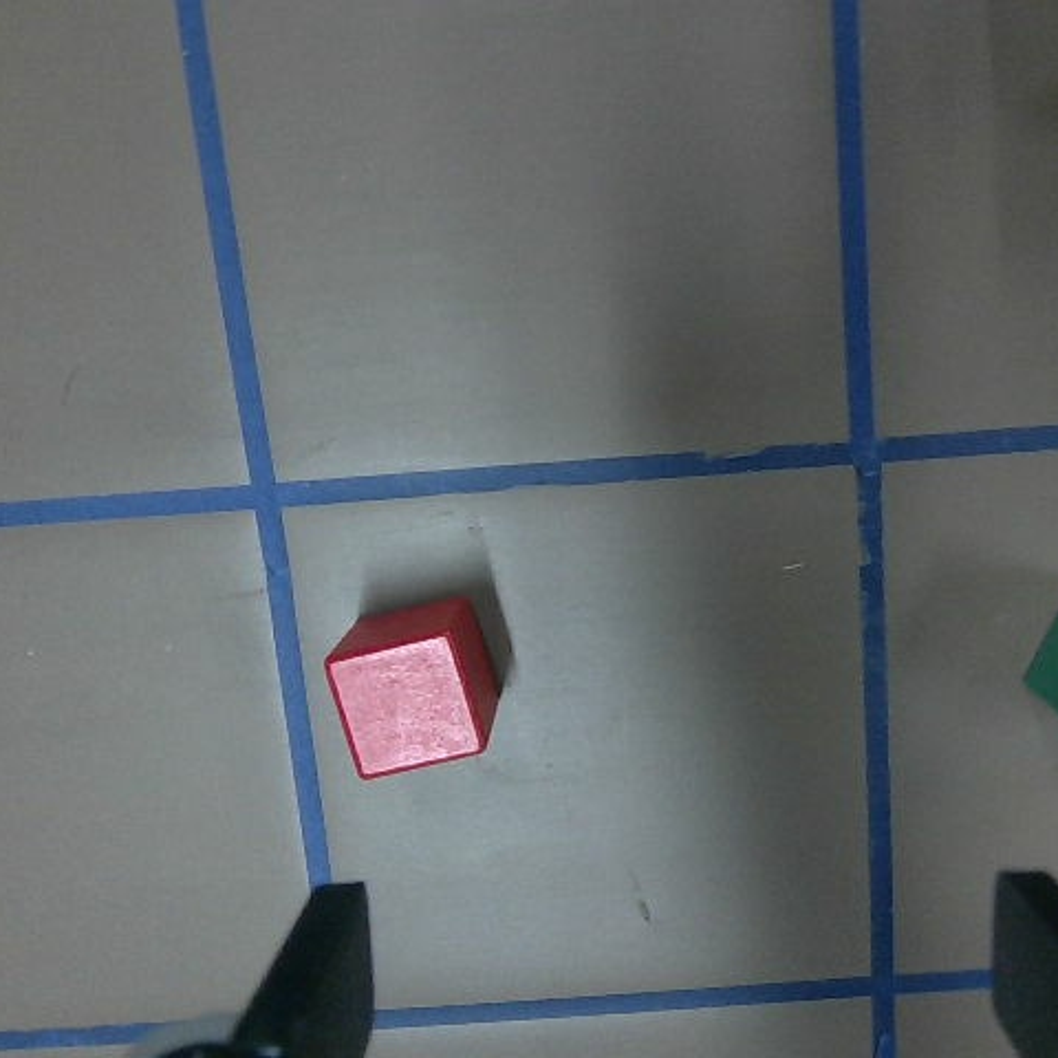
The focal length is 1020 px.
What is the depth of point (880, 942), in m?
0.44
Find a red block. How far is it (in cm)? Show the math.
Location: (415, 684)
Edges: (395, 611), (433, 763)
Size in pixels = sqrt((433 - 395)^2 + (763 - 611)^2) = 157 px
True size: about 6.1 cm
Depth = focal length * true size / size in pixels = 1020 * 6.1 / 157 = 39.6 cm
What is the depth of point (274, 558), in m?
0.40
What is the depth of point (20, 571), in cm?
39.9
